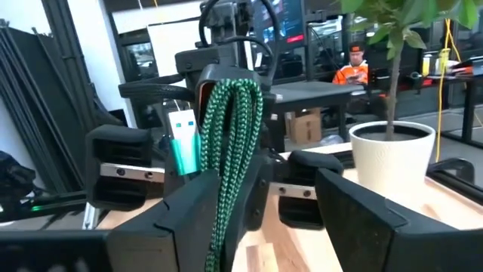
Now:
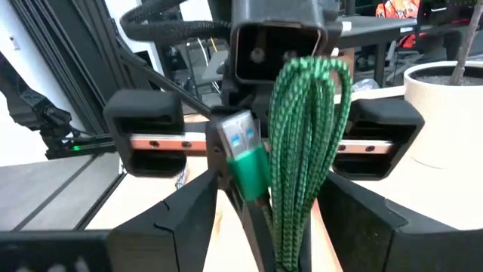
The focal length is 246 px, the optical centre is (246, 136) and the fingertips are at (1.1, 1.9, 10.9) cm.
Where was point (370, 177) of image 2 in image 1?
[313, 226]
